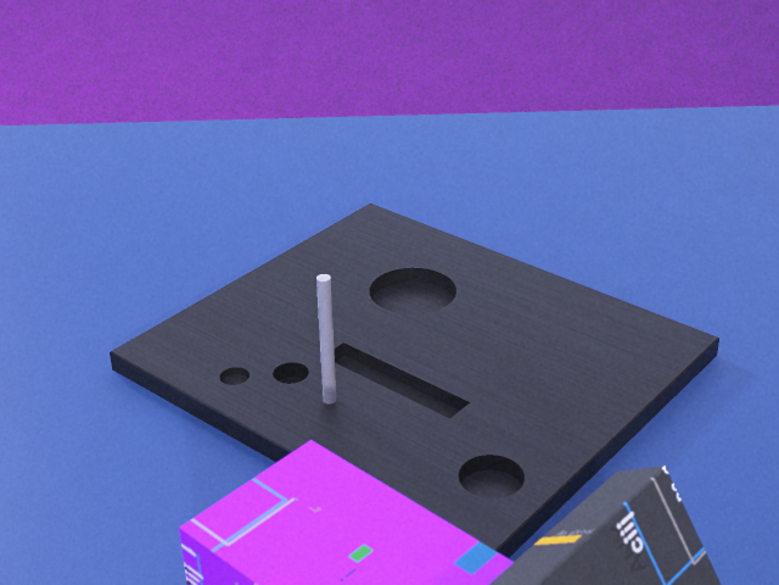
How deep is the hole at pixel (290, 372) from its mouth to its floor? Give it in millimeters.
6 millimeters.
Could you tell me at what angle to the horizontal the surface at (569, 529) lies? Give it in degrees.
35°.
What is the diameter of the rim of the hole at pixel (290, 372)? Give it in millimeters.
13 millimeters.
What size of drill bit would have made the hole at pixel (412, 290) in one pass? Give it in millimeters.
34 millimeters.
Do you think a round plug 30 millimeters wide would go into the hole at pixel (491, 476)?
No.
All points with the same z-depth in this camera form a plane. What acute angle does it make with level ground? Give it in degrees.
58°.
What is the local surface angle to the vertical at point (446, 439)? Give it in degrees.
90°.
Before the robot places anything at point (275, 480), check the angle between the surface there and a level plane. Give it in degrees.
0°.
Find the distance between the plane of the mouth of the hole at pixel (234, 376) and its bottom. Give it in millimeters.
3 millimeters.
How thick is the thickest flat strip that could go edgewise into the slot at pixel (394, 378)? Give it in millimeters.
11 millimeters.
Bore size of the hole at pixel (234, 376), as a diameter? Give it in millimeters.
11 millimeters.
